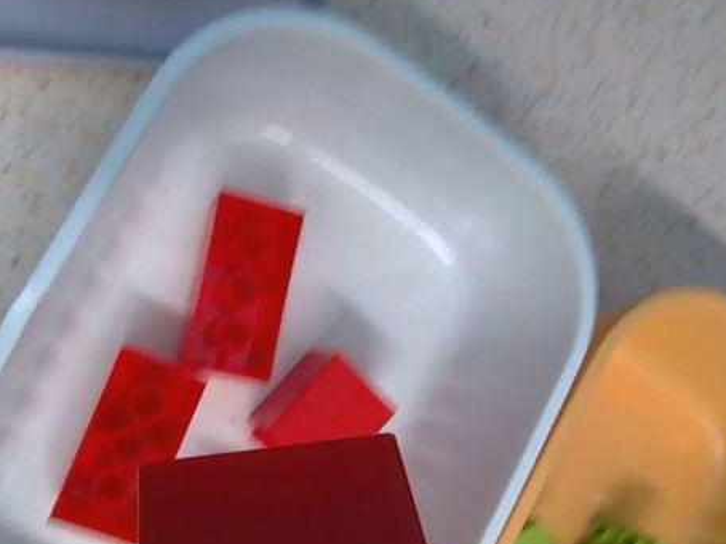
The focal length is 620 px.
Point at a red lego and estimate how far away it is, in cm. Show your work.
Location: (232, 335)
Endpoints: (224, 372), (259, 201)
Apparent size = √((259 − 224)² + (372 − 201)²) = 175 px
Actual size ≈ 6.1 cm
Depth = focal length × actual size / apparent size = 620 × 6.1 / 175 = 21.6 cm
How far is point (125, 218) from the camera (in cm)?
22.9
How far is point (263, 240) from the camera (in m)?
0.220
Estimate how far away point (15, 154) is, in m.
0.220
